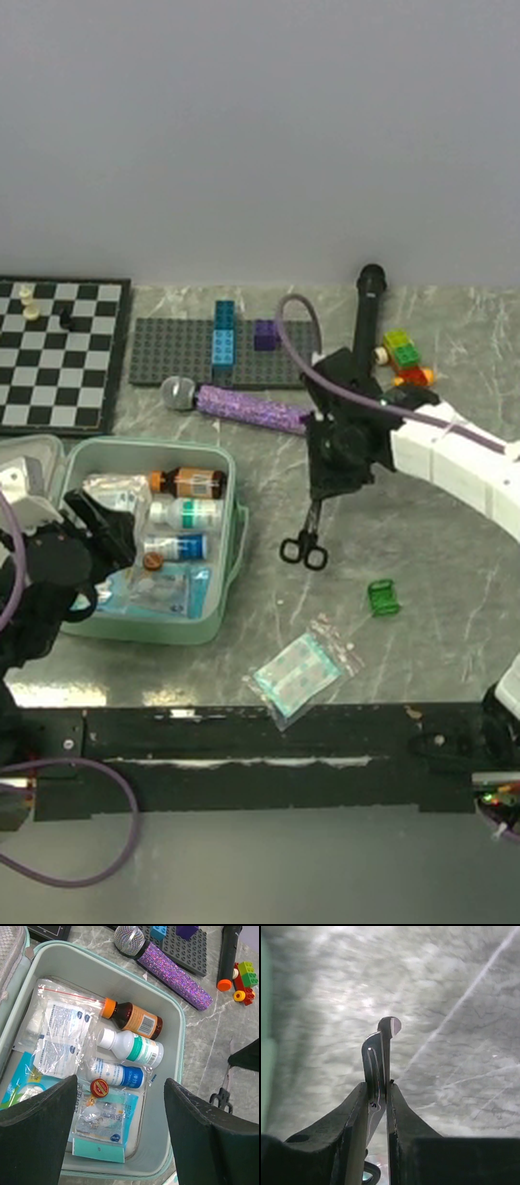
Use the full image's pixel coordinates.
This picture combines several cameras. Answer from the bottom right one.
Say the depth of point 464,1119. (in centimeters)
~24.2 cm
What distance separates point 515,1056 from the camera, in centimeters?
~20.8 cm
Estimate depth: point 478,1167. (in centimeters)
~3.1 cm
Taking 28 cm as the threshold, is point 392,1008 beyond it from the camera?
no
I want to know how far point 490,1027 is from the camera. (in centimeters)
~20.1 cm
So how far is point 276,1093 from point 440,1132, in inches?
~6.5 in
